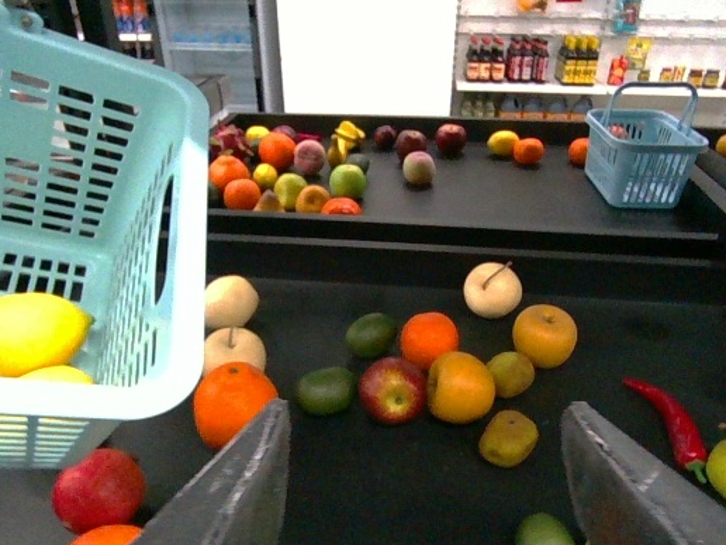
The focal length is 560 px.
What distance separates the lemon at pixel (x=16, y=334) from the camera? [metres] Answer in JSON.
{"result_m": 0.427}
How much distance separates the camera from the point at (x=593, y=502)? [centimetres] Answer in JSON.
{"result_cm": 8.5}
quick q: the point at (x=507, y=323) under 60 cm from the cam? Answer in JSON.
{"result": false}
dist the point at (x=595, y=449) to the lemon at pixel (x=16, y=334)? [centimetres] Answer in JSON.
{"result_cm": 45.6}
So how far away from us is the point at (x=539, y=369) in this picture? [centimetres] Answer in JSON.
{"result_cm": 77.6}
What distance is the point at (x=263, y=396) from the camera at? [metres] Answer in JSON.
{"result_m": 0.628}
